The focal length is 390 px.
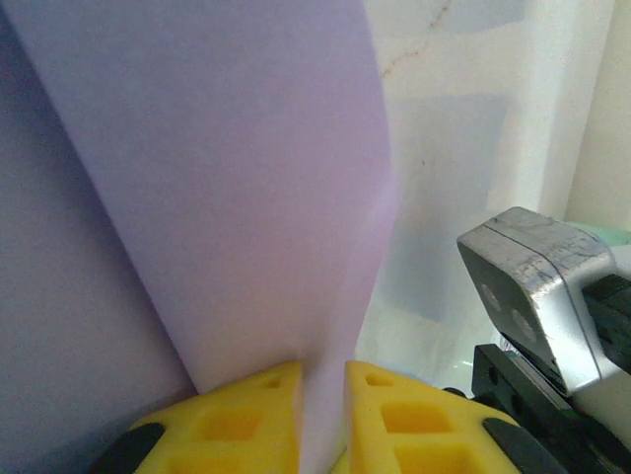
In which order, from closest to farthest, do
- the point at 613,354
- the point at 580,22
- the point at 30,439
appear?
1. the point at 30,439
2. the point at 613,354
3. the point at 580,22

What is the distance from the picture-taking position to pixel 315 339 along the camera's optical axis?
0.11m

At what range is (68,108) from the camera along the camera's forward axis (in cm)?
5.0

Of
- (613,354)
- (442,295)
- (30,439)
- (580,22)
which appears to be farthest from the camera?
(580,22)

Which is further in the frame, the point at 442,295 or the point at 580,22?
the point at 580,22

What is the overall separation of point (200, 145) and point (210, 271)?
24 mm

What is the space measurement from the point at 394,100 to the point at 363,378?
0.08 m

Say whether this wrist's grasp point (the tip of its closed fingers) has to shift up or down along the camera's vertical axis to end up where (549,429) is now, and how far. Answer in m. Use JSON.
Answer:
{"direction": "down", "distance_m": 0.025}

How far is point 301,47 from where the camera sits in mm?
81

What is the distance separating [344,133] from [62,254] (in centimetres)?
6.9

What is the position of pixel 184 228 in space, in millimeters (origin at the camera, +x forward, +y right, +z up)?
(68, -23, 1)

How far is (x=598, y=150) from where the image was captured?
551mm

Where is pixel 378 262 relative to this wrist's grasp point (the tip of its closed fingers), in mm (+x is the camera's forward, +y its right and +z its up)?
(35, 19, 26)

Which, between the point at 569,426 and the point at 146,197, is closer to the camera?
the point at 146,197

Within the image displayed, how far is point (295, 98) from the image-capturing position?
82 millimetres

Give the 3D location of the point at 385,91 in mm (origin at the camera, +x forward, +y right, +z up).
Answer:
(110, 20, 41)

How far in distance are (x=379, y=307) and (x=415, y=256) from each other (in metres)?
0.03

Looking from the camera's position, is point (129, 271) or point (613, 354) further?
point (613, 354)

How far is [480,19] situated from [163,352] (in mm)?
165

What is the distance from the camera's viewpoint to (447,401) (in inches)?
2.73

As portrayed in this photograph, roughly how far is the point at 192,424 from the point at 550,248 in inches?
3.59

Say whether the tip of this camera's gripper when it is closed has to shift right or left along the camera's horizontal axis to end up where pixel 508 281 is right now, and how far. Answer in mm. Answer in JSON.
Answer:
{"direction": "right", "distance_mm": 49}

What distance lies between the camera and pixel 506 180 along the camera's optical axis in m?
0.24

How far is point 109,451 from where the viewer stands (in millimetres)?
56

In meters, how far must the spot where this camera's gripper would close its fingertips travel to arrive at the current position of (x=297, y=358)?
0.01

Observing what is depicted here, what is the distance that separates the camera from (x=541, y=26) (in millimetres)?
232

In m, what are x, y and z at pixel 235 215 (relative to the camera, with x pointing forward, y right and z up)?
(0.077, -0.016, 0.004)
